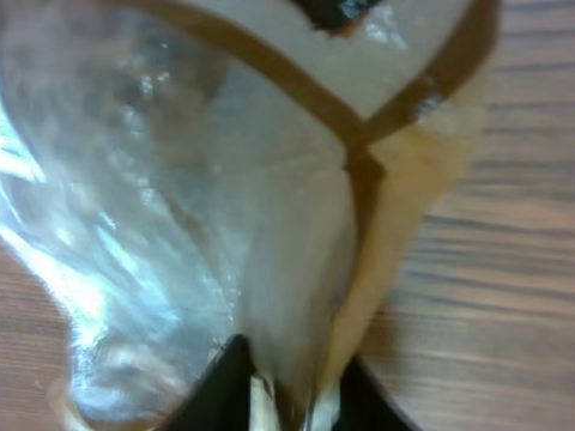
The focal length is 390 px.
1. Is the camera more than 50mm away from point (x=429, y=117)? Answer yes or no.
Yes.
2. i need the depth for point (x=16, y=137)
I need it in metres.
Approximately 0.122m.
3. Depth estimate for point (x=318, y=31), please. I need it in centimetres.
Approximately 9.5cm.
